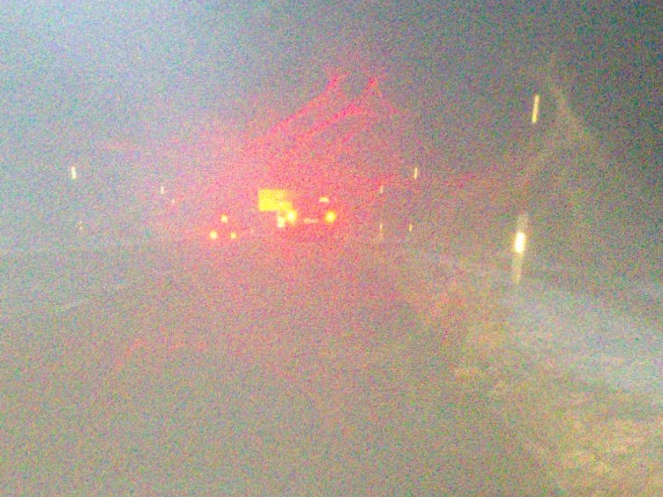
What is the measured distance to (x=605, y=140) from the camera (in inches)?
1315

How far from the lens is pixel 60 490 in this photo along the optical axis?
12.9 metres

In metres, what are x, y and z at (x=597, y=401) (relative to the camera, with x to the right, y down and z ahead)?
(1.40, 0.80, 16.14)

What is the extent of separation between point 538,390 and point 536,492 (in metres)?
4.20

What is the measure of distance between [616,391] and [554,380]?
751mm

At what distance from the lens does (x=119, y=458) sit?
14.1 meters

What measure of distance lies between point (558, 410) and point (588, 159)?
1702cm

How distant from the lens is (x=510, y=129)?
33.5 metres

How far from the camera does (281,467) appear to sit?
1398 centimetres

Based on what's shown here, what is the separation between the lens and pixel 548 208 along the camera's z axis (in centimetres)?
3345

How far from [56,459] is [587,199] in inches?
775

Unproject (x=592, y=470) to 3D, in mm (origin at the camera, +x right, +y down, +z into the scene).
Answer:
(1186, 1001, 13885)

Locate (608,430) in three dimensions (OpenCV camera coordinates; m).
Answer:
(1.33, 0.87, 14.66)

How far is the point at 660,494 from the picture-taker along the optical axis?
40.3ft

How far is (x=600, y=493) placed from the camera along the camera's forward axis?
513 inches

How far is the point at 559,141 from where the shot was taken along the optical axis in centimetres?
3346

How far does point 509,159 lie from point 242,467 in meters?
20.0
